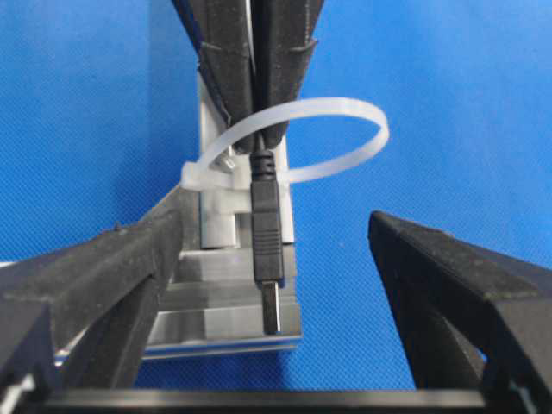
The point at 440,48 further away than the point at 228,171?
Yep.
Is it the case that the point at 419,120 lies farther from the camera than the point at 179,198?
Yep.
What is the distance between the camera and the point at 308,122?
Approximately 221 millimetres.
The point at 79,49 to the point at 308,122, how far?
Approximately 100 millimetres.
